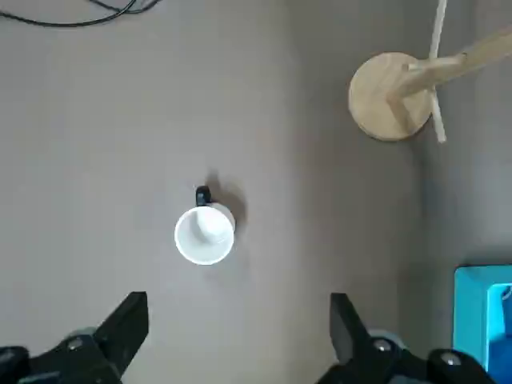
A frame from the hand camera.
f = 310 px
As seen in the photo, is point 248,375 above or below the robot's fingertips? Below
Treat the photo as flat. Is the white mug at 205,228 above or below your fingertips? Above
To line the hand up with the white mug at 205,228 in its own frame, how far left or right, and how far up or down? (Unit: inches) Left: 3.8 inches and down: 2.5 inches
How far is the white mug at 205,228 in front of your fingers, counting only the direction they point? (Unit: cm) 42.1 centimetres
